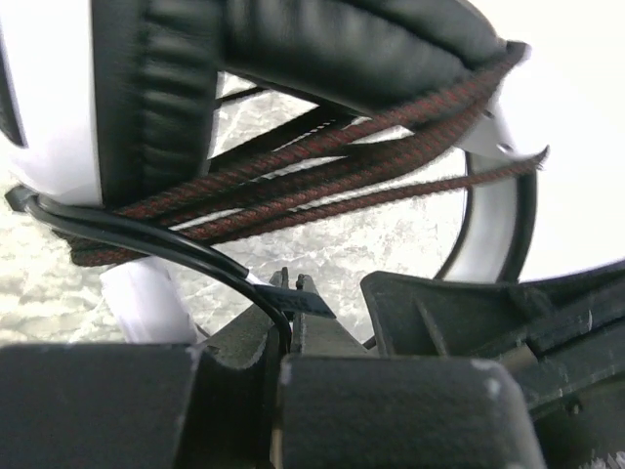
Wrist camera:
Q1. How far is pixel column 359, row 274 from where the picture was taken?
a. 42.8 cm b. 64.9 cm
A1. a.

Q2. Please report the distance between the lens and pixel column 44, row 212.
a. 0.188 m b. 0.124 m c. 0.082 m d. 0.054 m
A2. c.

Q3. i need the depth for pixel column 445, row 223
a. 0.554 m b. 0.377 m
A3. a.

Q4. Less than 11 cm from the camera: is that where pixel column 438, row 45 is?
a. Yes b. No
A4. a.

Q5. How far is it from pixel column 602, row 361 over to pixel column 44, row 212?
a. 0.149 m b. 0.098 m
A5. a.

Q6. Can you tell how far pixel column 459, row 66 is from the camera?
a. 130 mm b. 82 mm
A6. b.

